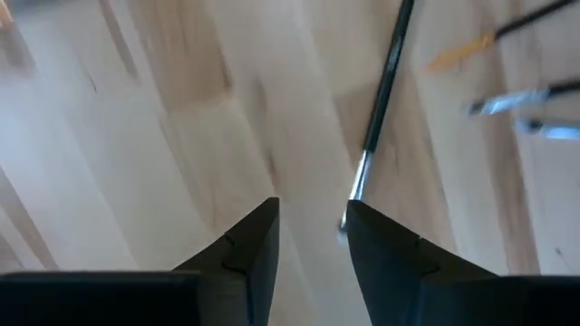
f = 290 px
Prompt: What distance separates the point at (176, 16) from the camera in cm? Number only.
Response: 14.1

Prompt: The point at (452, 45) — depth in cm? Number only.
Response: 14.6

Prompt: Estimate the camera's range to the point at (482, 195). I need it in cm. Number only.
Response: 16.4

Prompt: Now find how far the point at (176, 16) is from the point at (452, 45). I need it in cm. Number only.
Response: 13.7

Prompt: The point at (121, 138) is how far from the camera in cm? Number only.
Response: 15.2

Prompt: Compute the depth of the point at (297, 55) in camera coordinates. I need it in cm. Number only.
Response: 14.6

Prompt: Camera-to-point at (514, 190) range in cm? Number only.
Response: 16.3

